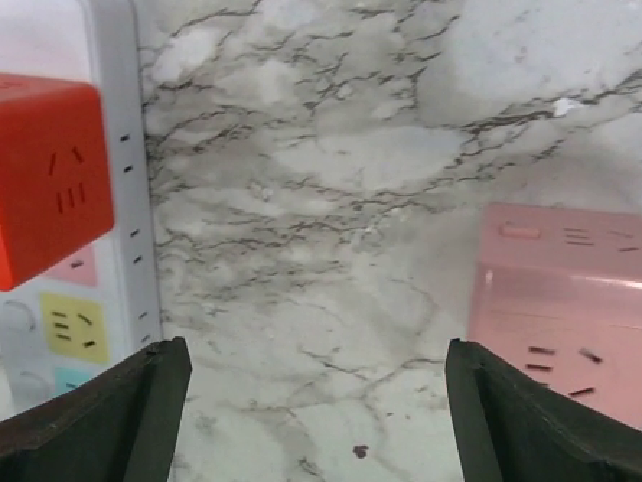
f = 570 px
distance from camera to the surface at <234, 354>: 28.4 cm.
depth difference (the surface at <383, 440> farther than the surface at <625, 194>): 7.3 cm.
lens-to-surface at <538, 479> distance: 7.9 cm.
